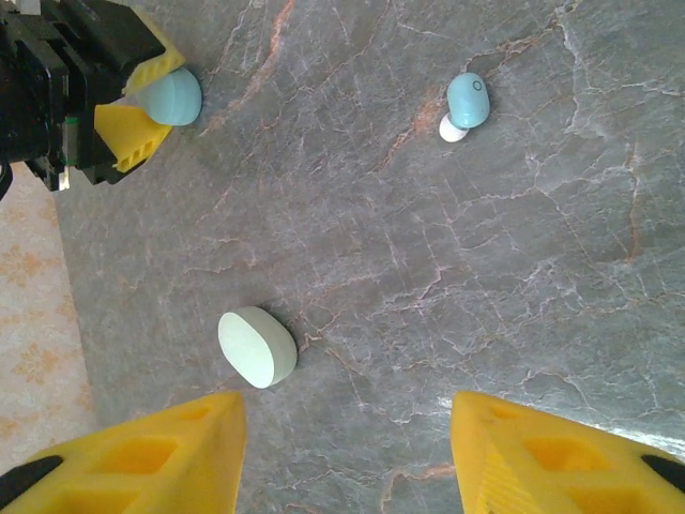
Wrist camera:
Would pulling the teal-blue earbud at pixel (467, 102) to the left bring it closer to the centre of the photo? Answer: yes
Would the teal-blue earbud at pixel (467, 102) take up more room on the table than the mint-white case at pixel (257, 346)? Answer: no
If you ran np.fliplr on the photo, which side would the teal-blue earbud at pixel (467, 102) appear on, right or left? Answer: left
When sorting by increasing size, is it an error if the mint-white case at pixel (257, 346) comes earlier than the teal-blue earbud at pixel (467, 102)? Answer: yes
